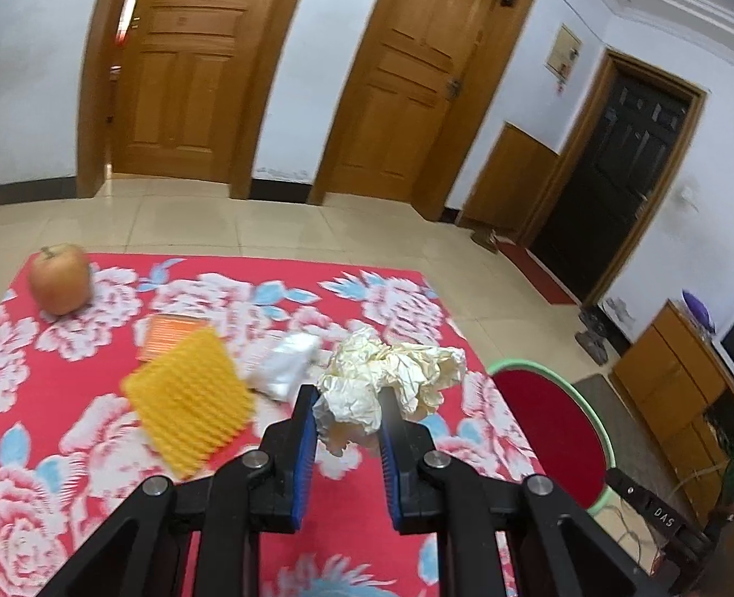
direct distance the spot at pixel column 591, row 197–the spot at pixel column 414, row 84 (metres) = 1.645
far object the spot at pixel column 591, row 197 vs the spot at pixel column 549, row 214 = spot at pixel column 549, row 214
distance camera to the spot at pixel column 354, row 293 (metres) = 0.409
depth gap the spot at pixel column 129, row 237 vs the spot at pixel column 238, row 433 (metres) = 0.949
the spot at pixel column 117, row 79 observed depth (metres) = 1.167
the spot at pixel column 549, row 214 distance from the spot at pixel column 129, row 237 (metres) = 3.016
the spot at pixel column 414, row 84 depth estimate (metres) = 1.835
